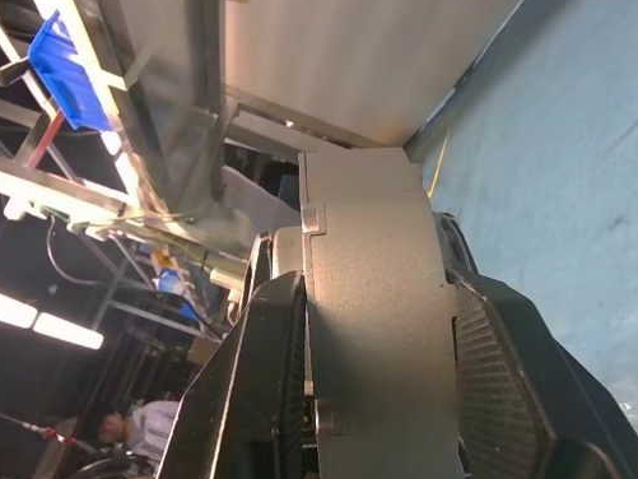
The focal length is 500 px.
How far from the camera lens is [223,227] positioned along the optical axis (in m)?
0.985

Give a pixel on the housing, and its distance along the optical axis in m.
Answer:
(378, 342), 0.088 m

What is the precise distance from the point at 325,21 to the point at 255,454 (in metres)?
0.860

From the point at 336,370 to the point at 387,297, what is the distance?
0.016 meters

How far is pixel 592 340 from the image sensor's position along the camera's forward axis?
0.942 ft

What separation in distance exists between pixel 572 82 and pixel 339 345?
0.432 meters

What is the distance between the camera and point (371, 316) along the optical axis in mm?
89

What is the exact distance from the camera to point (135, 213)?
0.868 meters

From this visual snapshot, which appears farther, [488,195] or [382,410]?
[488,195]

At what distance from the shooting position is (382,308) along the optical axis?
0.292 ft

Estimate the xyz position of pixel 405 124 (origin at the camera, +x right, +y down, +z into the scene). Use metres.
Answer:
(0.173, -0.230, 1.000)

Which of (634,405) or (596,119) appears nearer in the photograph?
(634,405)

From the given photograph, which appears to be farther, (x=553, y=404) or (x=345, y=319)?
(x=345, y=319)

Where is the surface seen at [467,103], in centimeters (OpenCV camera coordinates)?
(22.6, -20.6, 75.8)

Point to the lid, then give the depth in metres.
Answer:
[378, 305], 0.089 metres

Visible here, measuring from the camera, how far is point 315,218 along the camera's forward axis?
98mm

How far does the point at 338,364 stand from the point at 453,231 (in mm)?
38

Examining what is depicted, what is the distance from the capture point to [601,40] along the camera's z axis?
15.86 inches

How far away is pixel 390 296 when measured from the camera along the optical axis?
89 mm
